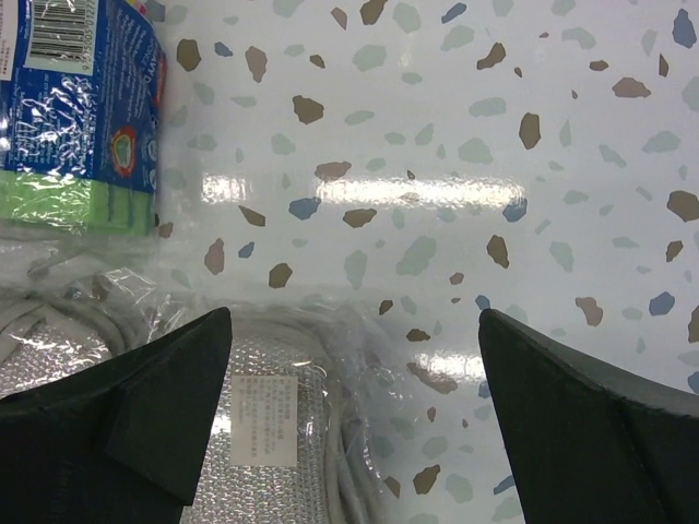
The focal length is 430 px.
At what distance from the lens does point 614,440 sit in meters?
0.072

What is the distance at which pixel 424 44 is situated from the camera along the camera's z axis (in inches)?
9.64

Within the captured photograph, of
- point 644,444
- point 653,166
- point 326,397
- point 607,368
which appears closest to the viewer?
point 644,444

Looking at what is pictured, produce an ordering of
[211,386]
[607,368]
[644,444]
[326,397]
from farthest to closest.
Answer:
[326,397] > [211,386] > [607,368] > [644,444]

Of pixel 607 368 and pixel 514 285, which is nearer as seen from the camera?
pixel 607 368

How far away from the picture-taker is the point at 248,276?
251 mm

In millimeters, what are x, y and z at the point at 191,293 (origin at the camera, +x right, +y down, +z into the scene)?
(-98, 14, 252)

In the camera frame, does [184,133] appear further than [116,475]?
Yes

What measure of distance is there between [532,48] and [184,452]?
262mm

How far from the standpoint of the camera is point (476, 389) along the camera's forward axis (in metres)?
0.248

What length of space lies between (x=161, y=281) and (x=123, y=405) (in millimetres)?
186

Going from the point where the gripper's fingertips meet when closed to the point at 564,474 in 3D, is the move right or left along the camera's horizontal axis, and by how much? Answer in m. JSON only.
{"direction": "right", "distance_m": 0.045}

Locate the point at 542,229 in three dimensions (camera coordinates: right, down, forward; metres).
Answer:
(0.105, -0.022, 0.245)

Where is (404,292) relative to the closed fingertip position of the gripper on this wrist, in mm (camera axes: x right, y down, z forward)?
(28, -5, 99)

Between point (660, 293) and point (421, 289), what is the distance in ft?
0.450

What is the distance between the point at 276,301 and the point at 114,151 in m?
0.113

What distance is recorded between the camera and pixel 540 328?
24.6 cm

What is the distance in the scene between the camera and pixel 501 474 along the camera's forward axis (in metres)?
0.248

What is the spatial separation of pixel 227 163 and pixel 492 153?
153mm

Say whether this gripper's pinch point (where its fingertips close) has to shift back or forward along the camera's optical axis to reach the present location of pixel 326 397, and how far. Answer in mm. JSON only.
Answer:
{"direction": "forward", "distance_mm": 48}

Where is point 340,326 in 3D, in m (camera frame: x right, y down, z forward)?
(-0.010, 0.034, 0.250)

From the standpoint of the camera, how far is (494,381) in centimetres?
13.4

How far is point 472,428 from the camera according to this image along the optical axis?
0.248 meters

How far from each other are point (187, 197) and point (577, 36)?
243 mm

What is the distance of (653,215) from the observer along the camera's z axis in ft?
0.797

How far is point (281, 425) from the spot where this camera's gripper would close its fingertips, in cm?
7.3

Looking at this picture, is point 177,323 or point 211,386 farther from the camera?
point 177,323
